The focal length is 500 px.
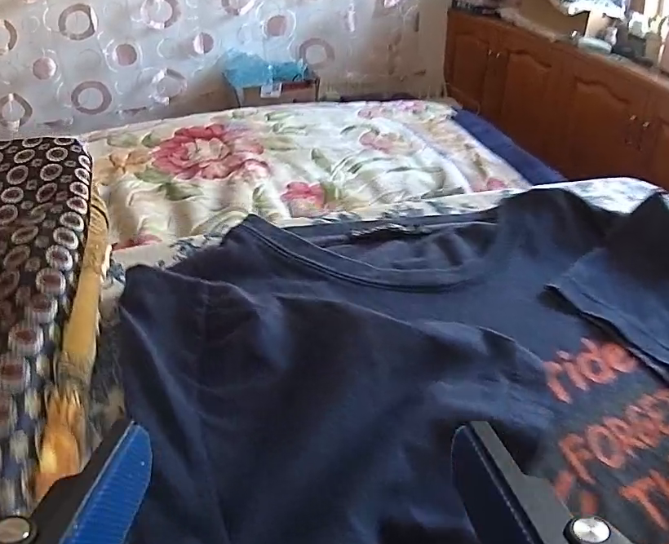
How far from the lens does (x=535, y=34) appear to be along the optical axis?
5.253ft

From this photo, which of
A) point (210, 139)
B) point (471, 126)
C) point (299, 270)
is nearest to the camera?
point (299, 270)

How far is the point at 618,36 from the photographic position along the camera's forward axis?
4.885 ft

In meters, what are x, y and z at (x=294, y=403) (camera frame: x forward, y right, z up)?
(0.221, -0.018, -0.059)

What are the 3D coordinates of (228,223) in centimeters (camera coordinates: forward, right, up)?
(85.2, -18.3, 8.6)

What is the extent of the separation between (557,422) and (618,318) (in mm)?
104

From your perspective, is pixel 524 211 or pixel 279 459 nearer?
pixel 279 459

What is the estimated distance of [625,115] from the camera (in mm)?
1336

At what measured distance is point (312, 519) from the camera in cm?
17.4

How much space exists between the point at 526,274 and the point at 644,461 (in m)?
0.15

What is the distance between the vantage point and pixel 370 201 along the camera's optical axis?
0.96 metres

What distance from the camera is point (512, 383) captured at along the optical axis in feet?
0.76

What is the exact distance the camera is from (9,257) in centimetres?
20.6

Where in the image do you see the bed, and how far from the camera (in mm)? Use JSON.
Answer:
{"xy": [373, 164], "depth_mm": 1101}

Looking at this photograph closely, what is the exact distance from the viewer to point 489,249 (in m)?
0.34

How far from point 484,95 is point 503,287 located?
6.323 feet

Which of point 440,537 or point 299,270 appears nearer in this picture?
point 440,537

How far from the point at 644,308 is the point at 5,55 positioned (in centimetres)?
204.2
